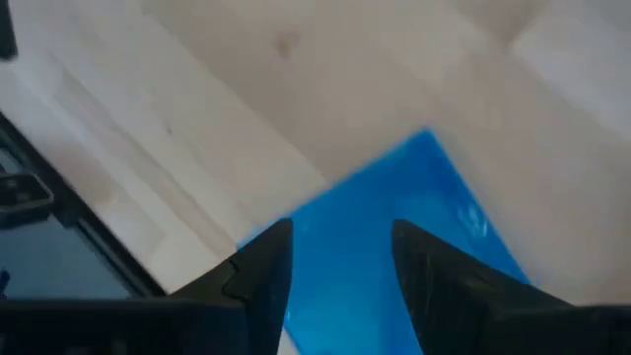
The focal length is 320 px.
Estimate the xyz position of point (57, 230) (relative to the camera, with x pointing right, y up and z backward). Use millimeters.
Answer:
(-261, -54, -321)

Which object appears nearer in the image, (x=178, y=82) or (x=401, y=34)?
(x=401, y=34)

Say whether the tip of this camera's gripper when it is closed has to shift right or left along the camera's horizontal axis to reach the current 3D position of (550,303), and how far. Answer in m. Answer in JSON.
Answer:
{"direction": "right", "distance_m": 0.020}

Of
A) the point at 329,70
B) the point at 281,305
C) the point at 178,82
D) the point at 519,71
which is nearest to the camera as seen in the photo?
the point at 281,305

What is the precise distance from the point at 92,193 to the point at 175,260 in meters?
0.111

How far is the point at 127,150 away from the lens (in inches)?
11.54

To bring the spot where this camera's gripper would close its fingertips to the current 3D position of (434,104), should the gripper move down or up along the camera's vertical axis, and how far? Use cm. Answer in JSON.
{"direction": "up", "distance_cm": 6.7}

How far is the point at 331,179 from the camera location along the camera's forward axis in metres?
0.238

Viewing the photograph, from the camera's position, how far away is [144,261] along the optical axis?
0.996 feet

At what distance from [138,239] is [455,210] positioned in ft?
0.914

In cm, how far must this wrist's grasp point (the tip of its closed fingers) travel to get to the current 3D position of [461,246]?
13.3

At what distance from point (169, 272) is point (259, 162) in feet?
0.470

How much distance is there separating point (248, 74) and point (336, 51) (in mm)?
71

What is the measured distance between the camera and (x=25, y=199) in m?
0.282

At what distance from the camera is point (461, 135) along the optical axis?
20.8 centimetres

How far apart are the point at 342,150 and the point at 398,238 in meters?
0.139

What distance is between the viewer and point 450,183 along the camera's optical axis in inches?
8.16

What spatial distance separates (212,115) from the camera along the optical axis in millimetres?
262

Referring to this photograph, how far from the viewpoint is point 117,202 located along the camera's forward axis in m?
0.304

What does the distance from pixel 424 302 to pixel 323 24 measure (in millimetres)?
204

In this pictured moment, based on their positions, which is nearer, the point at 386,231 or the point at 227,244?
the point at 386,231

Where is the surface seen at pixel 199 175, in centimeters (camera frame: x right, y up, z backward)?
(-9.8, 0.2, -27.3)

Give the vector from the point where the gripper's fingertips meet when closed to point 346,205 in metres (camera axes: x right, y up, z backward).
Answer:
(0.012, -0.002, -0.120)

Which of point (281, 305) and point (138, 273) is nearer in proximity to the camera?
point (281, 305)

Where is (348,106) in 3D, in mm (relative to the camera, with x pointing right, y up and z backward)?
(24, 50, -228)

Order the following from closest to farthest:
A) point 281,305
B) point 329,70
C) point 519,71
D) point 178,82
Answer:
point 281,305, point 519,71, point 329,70, point 178,82

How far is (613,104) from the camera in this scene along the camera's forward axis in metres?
0.182
